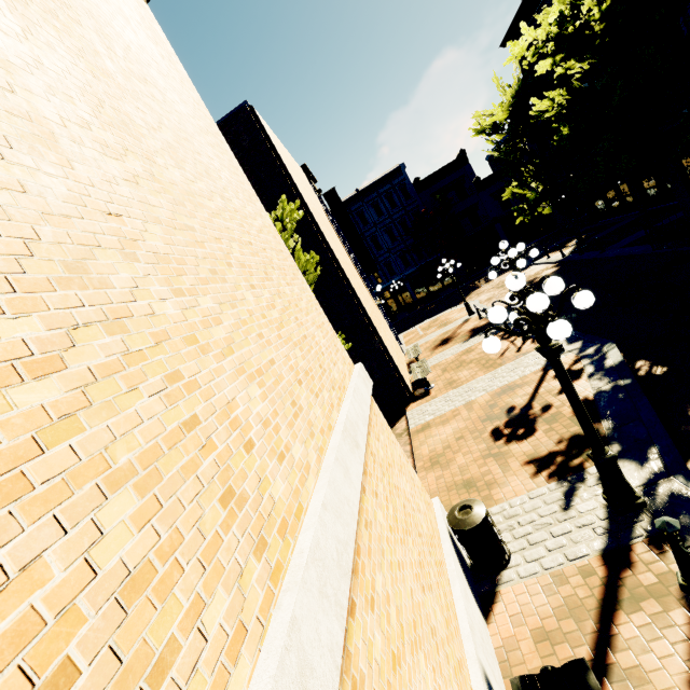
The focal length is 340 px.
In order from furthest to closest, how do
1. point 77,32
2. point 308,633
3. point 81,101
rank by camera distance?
point 77,32
point 81,101
point 308,633

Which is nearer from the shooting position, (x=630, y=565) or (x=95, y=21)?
(x=95, y=21)

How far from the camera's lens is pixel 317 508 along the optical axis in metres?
2.05

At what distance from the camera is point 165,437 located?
1.40 m

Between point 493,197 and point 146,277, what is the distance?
128 feet

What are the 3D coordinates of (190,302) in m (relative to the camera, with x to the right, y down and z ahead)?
(-0.92, -0.25, 2.05)

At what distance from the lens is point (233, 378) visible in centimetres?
207

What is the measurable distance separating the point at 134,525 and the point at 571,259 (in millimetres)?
24006

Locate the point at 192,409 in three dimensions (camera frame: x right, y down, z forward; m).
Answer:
(-0.72, 0.30, 1.62)

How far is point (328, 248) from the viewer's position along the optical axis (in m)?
12.2

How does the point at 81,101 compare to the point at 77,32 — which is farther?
the point at 77,32

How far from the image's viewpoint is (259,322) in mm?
2842

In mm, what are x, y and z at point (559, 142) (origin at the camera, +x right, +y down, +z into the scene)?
(8316, -7855, 13406)

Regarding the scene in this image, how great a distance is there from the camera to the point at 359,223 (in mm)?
36812

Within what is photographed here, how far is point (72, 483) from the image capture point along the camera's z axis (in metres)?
1.01

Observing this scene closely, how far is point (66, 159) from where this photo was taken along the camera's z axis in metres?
1.68

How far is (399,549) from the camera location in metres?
3.21

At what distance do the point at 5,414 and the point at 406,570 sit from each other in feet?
10.6

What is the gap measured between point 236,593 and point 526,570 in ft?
16.5

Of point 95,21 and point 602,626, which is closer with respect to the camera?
point 95,21

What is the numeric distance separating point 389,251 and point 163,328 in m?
36.9

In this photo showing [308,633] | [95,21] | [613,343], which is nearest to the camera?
[308,633]

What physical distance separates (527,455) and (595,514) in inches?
76.6
